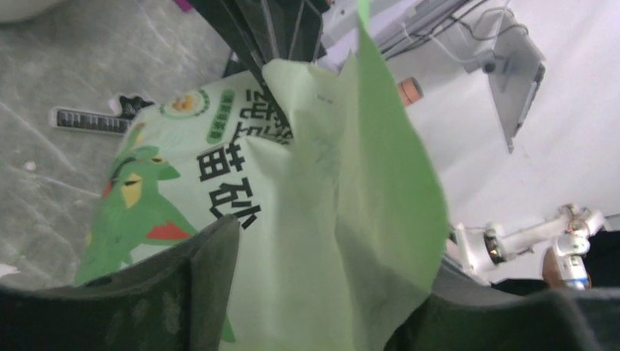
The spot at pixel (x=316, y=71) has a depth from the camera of 17.7 cm.
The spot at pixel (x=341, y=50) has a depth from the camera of 46.9 cm.
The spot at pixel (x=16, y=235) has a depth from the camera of 25.8 cm.
